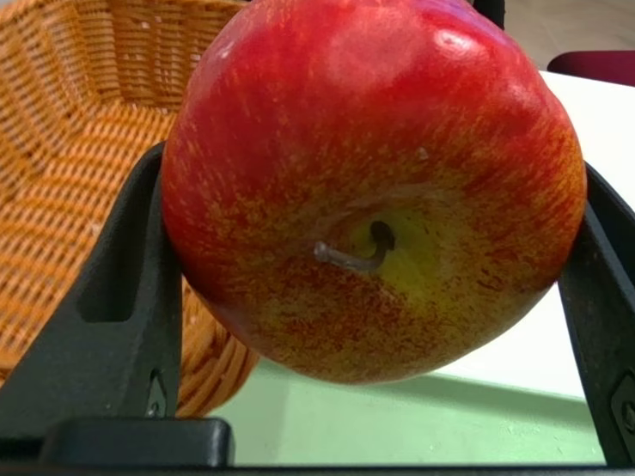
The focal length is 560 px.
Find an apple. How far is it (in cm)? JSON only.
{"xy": [375, 180], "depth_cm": 8.1}
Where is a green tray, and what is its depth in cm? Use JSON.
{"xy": [432, 418], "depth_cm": 23.5}
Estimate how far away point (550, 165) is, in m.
0.09
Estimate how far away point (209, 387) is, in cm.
15.3
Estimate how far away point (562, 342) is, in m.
0.28
